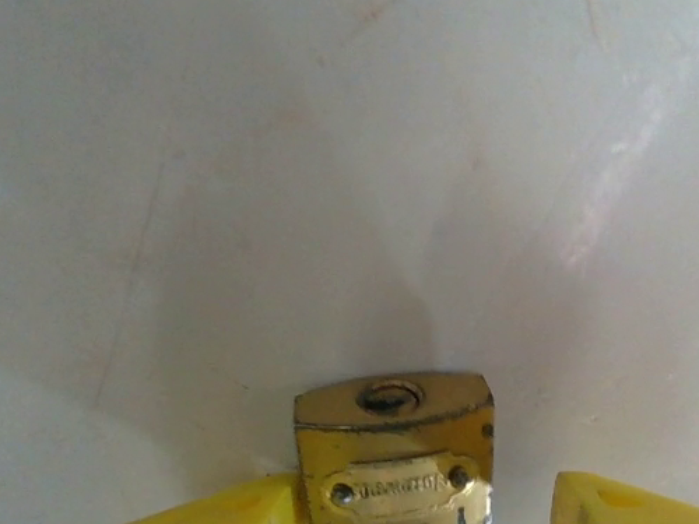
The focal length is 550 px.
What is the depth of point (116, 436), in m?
0.087
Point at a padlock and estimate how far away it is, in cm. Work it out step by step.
Pixel: (394, 447)
Edge pixels: (308, 503), (489, 503)
Apparent span = 489 - 308 = 181 px
Actual span ≈ 2.7 cm
Distance = focal length × actual span / apparent span = 550 × 2.7 / 181 = 8.2 cm
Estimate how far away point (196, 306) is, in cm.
8.0
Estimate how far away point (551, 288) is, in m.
0.086
